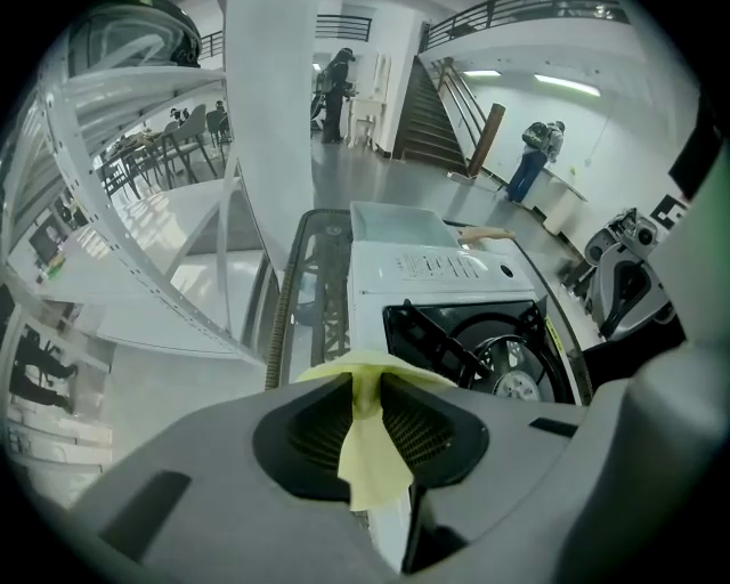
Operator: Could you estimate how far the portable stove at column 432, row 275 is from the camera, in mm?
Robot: Estimated at 170mm.
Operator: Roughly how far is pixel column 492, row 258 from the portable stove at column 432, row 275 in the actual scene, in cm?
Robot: approx 12.3cm
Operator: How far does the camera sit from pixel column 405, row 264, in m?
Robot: 0.174m, roughly.
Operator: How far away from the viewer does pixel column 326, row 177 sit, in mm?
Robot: It's 1638mm away.
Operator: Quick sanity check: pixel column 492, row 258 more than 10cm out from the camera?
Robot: Yes.
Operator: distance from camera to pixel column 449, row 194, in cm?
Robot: I'd estimate 176.2cm.
